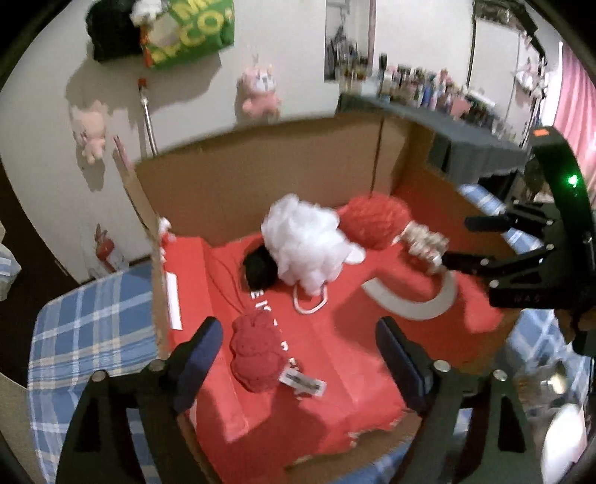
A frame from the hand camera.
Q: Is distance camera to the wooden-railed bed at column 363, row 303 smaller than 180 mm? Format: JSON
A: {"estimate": null}
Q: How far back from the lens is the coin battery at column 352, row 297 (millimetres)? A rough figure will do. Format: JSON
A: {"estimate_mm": null}
